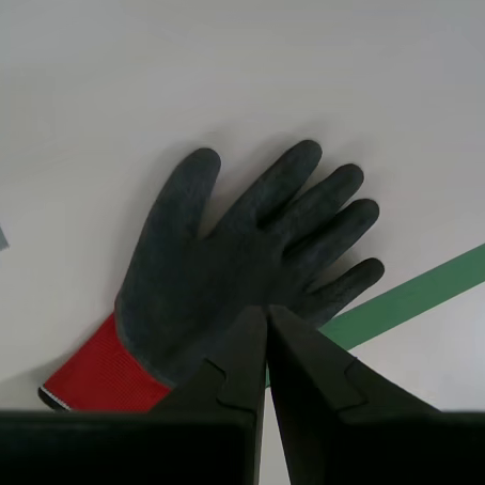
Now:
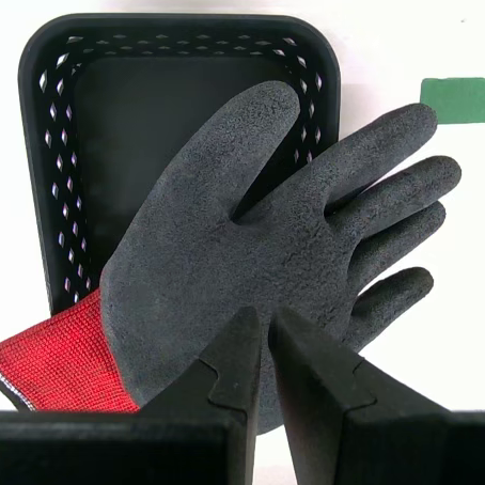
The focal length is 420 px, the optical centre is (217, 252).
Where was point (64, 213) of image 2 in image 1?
out of view
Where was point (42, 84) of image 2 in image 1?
out of view
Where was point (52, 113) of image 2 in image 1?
out of view
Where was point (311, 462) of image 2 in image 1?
on the gripper
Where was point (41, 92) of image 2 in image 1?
out of view
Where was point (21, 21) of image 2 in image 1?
out of view
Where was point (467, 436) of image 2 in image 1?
on the gripper
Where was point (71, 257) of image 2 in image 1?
out of view
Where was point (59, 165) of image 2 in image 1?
out of view
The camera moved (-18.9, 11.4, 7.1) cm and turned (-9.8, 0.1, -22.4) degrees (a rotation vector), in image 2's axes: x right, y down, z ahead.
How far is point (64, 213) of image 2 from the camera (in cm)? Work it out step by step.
In image 1: out of view, so can't triangulate
Depth by eye ≈ 20.5 cm
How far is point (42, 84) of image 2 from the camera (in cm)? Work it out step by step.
In image 1: out of view, so can't triangulate
Depth by eye ≈ 17.9 cm
